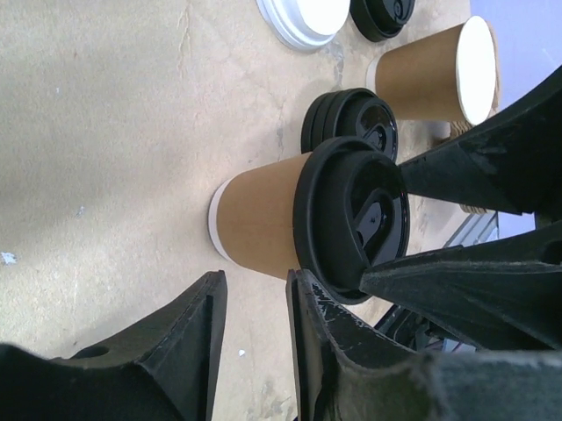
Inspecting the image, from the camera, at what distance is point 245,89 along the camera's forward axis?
26.0 centimetres

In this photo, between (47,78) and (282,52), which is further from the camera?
(282,52)

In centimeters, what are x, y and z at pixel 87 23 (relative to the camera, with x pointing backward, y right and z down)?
(-18.6, -9.6, -9.3)

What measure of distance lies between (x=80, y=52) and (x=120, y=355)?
172mm

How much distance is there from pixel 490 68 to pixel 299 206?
27.3 centimetres

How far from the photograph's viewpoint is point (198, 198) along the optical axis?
9.42 inches

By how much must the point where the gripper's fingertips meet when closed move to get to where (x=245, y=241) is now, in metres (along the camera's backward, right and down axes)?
(-0.063, -0.011, -0.009)

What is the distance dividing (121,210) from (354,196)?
0.125 meters

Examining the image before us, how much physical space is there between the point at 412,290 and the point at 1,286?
18.3 centimetres

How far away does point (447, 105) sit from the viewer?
12.32 inches

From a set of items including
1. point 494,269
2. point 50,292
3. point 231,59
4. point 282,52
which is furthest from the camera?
point 282,52

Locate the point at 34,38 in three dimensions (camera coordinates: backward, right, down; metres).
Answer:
(-0.171, -0.113, -0.079)

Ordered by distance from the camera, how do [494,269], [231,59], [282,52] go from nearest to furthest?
[494,269]
[231,59]
[282,52]

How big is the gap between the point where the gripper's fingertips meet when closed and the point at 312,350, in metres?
0.063

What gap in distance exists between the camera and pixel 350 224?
0.548 feet

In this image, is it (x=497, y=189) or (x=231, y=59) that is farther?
(x=231, y=59)

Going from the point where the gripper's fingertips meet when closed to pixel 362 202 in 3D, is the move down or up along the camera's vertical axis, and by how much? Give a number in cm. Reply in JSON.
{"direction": "up", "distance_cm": 3.0}

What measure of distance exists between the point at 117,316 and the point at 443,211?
45.0 centimetres

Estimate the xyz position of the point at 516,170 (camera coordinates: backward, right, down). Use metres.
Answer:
(-0.187, 0.117, -0.020)

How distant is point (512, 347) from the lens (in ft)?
0.477

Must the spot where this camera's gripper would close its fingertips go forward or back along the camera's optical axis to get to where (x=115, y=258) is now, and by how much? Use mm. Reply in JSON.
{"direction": "forward", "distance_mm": 57}

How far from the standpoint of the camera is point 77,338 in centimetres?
19.4

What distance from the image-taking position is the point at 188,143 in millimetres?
232

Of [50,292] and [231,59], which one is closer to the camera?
[50,292]

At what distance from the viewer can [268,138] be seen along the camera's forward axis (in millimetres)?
279

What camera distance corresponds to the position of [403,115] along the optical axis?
360 mm

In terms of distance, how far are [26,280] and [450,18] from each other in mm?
547
